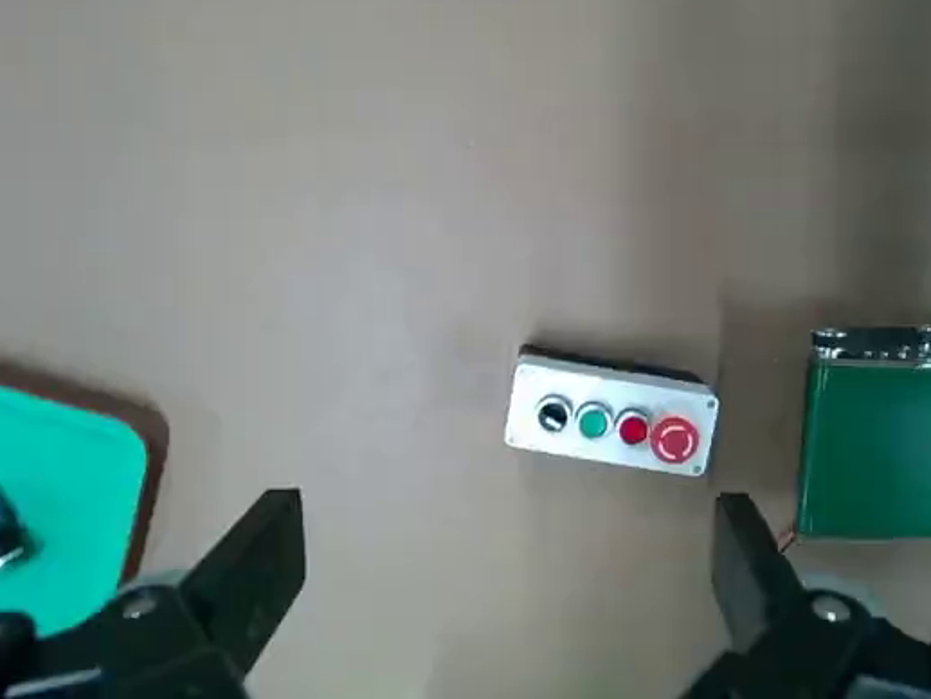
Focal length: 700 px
the red button @ (674, 438) est. width: 0.038 m
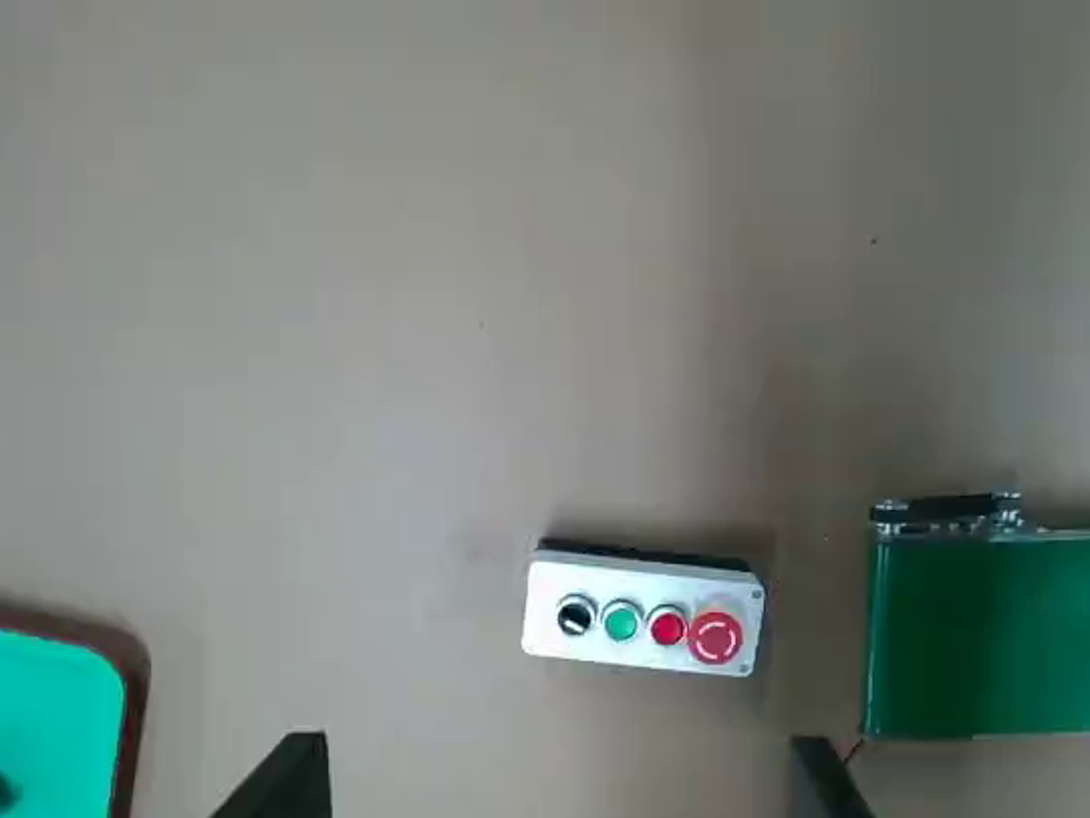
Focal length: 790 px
the control box @ (671, 613) est. width: 0.080 m
